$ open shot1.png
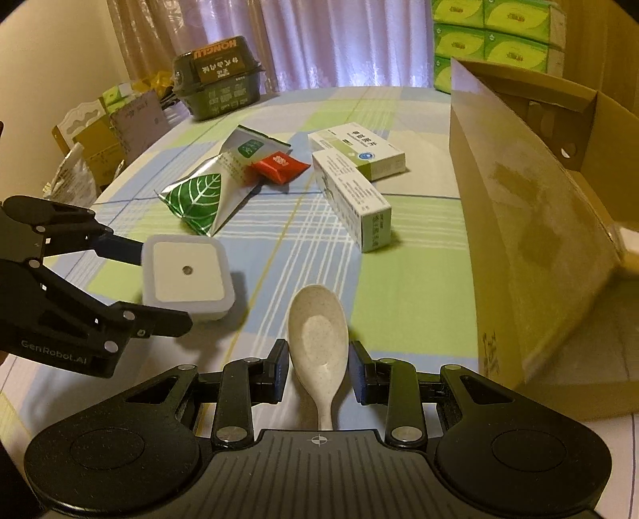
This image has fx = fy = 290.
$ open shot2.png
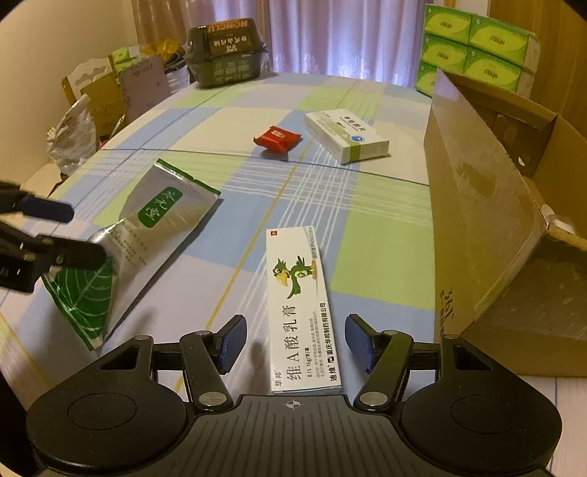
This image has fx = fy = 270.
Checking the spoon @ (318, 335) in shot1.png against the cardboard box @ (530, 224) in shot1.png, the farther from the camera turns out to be the spoon.
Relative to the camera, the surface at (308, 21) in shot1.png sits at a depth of 1038mm.
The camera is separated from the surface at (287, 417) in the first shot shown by 161mm.
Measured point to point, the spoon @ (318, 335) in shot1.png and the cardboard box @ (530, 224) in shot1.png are 112mm apart.
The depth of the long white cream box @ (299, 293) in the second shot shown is 156mm.
